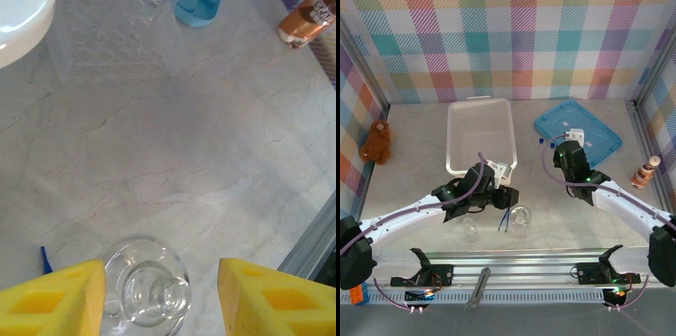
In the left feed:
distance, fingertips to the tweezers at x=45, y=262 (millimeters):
144
